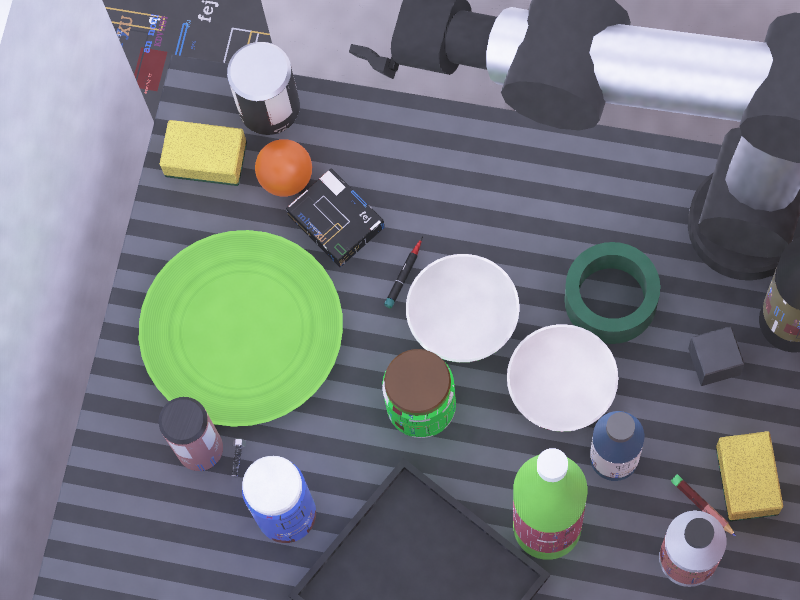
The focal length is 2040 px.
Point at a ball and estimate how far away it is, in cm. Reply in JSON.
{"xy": [283, 167], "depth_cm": 235.4}
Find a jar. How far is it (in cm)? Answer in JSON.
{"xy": [419, 393], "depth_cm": 222.1}
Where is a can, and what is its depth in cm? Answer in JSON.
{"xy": [263, 88], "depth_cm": 233.6}
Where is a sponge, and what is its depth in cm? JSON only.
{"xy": [203, 152], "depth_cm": 239.3}
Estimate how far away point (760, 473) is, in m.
2.240
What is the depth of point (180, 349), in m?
2.354
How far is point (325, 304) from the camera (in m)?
2.355
